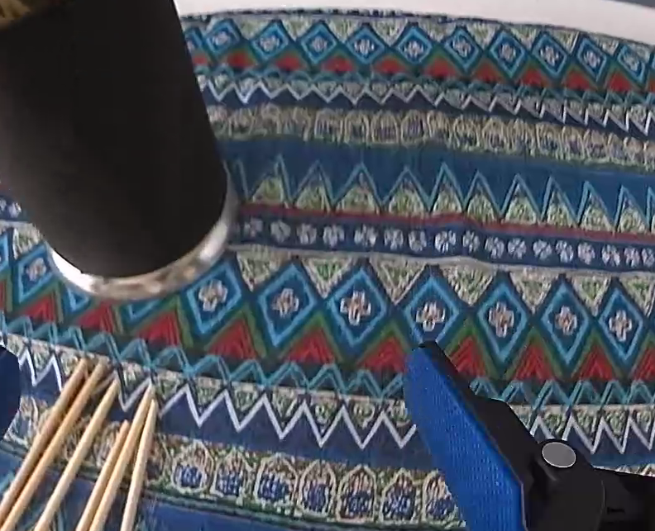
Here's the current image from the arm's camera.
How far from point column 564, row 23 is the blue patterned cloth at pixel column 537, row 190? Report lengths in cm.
Around 18.8 centimetres.
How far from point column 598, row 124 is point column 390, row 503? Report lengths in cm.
Around 27.1 centimetres.
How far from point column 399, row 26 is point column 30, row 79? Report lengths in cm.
Around 29.5 centimetres.
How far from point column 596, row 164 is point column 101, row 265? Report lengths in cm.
Around 29.8 centimetres.
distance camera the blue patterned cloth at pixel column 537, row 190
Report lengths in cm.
Around 28.1 centimetres.
